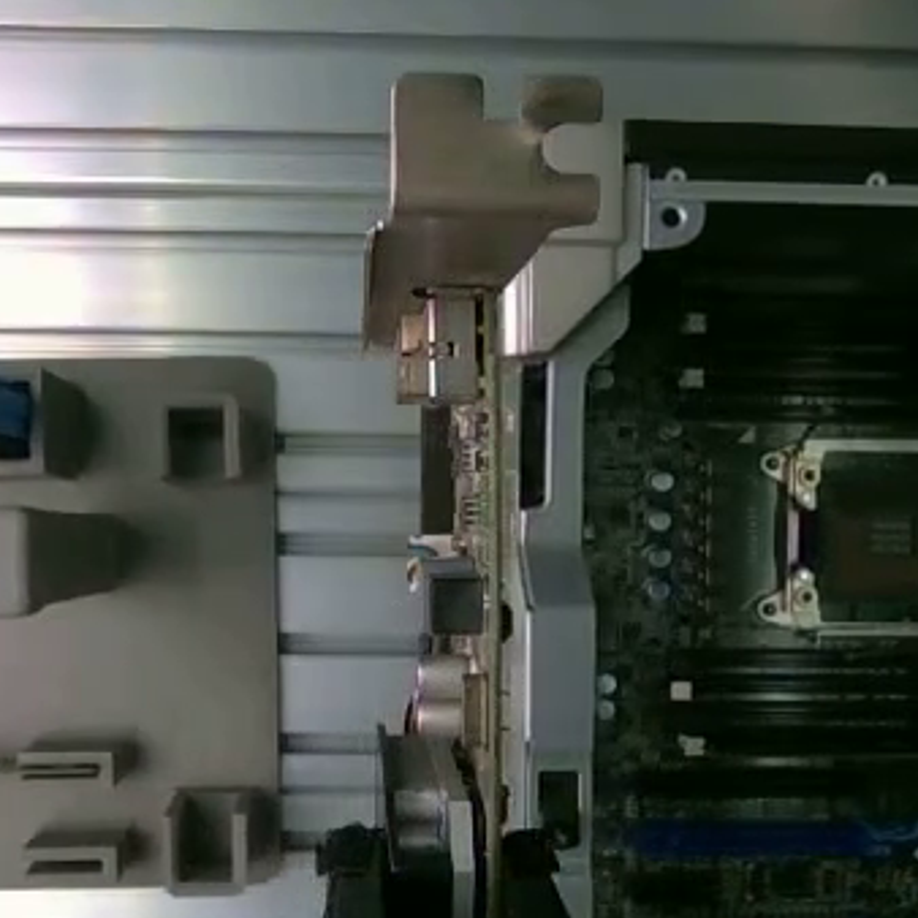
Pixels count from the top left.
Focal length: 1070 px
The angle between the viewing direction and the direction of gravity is 7 deg.
